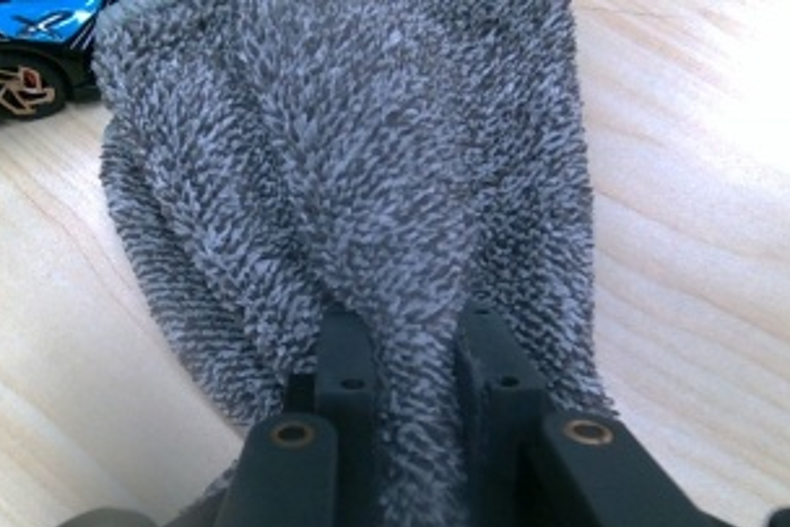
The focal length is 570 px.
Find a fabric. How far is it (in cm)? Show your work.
Position in the image: (349, 157)
Edge pixels: (160, 326), (590, 286)
Span in pixels = √((590 - 160)² + (326 - 286)²) = 432 px
True span ≈ 7.5 cm
Depth = focal length × true span / span in pixels = 570 × 7.5 / 432 = 9.9 cm
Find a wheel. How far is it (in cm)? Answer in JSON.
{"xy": [14, 86], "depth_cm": 13.5}
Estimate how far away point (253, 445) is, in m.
0.07
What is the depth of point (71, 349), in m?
0.13
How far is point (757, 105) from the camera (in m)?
0.15
